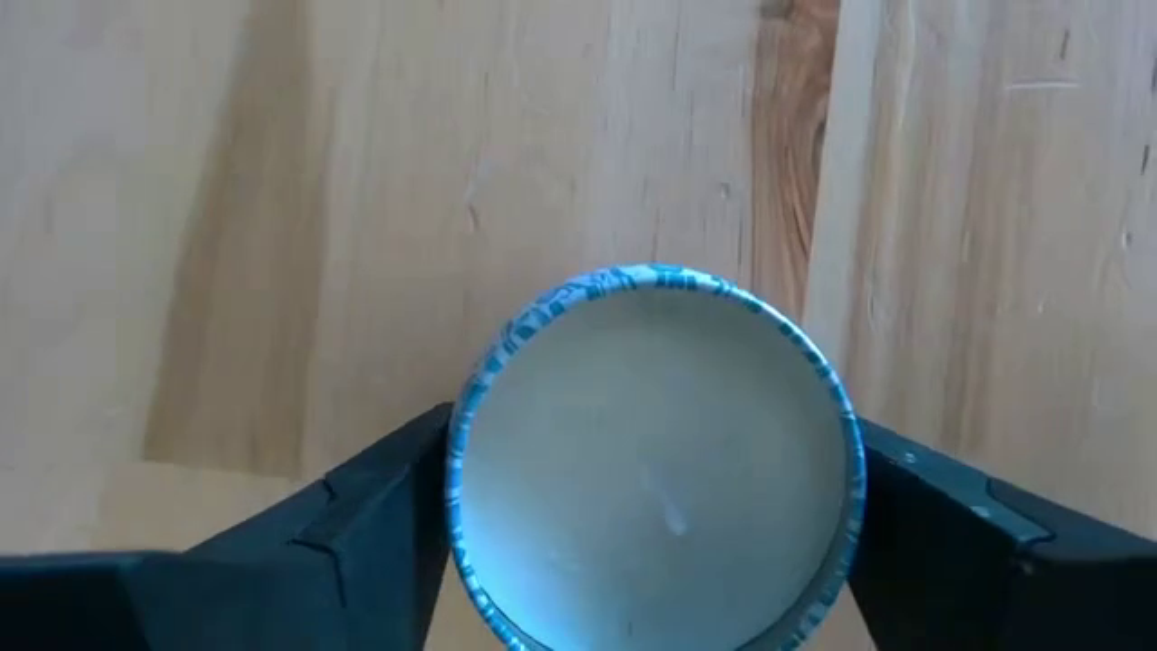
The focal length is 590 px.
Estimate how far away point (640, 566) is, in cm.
8.5
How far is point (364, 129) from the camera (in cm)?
10.9
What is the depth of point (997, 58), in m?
0.111
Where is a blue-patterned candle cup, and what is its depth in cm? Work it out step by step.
Position in the image: (657, 481)
Edge pixels: (449, 457), (863, 457)
Size in the image = 863 - 449 = 414 px
Actual size ≈ 5.7 cm
Depth = focal length × actual size / size in the image = 590 × 5.7 / 414 = 8.1 cm
